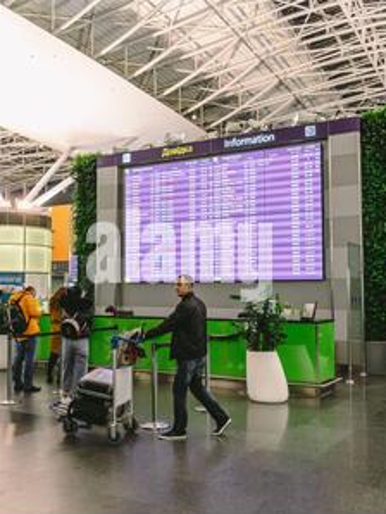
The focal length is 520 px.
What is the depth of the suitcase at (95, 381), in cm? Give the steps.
Opposite edges: (77, 384), (113, 384)
Physical size ≈ 36.1 cm
Size in the image = 113 − 77 = 36 px
Depth = focal length × physical size / size in the image = 520 × 36.1 / 36 = 521.4 cm
